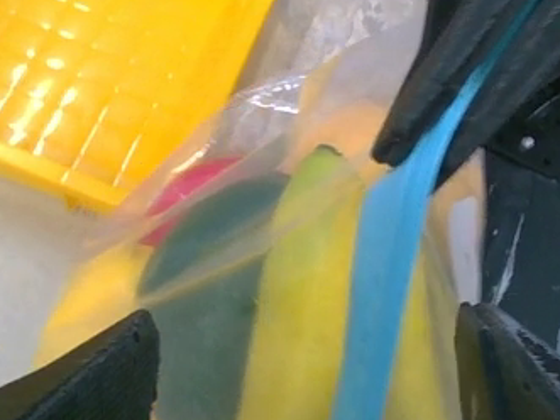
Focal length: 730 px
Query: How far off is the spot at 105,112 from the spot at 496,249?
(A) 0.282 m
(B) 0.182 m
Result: A
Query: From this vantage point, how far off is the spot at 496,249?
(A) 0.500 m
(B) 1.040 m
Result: A
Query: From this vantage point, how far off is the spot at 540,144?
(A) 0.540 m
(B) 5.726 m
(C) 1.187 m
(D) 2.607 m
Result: A
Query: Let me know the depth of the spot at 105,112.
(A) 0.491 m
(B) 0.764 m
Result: A
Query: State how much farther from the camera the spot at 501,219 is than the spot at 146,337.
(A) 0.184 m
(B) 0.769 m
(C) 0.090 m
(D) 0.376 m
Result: D
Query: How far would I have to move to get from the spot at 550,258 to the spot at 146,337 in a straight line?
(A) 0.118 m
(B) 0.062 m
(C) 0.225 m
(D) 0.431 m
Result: D
